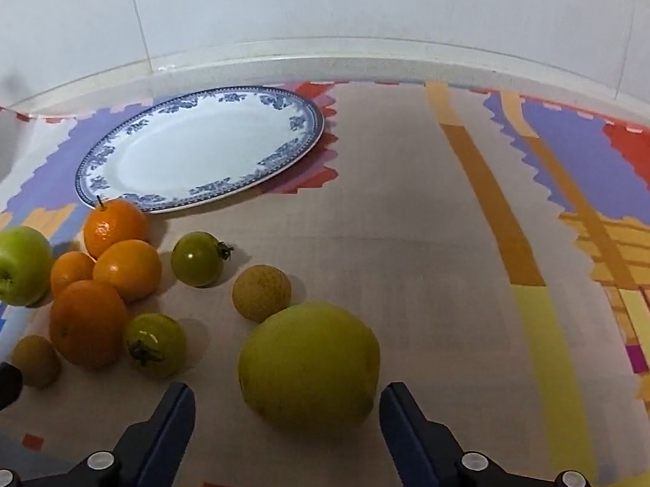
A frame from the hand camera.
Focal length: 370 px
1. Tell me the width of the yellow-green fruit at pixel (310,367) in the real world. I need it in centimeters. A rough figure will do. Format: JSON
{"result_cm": 5}
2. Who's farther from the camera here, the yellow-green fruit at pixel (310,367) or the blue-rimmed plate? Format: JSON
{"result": "blue-rimmed plate"}
